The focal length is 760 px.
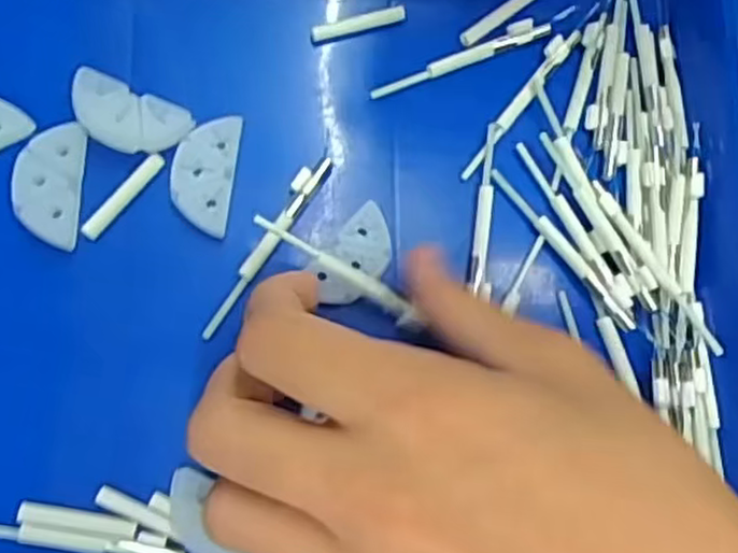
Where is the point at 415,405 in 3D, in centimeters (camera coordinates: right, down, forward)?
(1.1, 2.9, 17.3)

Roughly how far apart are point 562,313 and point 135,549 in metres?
0.154

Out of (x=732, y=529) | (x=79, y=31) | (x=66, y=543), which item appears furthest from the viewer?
(x=79, y=31)

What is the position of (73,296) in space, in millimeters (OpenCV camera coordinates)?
(-93, 6, 238)

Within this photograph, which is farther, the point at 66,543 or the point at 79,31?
the point at 79,31

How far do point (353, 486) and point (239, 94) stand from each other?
0.161 m

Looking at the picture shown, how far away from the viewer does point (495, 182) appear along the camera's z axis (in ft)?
0.856

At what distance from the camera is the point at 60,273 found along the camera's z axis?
0.237 metres

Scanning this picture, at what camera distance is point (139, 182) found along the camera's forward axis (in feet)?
0.800

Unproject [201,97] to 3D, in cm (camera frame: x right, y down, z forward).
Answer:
(-6.1, -6.5, 27.7)

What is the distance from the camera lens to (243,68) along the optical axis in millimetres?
277

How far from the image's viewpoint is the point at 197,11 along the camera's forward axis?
0.266 m

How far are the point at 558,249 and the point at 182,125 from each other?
13.1 cm

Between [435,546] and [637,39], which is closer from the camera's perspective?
[435,546]

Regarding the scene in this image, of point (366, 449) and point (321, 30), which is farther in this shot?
point (321, 30)

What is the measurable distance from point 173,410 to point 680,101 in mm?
204

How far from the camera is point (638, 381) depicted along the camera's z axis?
0.822 feet

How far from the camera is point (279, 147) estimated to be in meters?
0.285

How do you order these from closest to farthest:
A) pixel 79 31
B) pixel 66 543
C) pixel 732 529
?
pixel 732 529 < pixel 66 543 < pixel 79 31

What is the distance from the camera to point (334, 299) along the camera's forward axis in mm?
243

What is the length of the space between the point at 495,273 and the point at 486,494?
9.9cm

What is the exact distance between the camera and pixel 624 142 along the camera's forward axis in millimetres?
267

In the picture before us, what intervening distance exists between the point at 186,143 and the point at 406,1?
0.096 meters
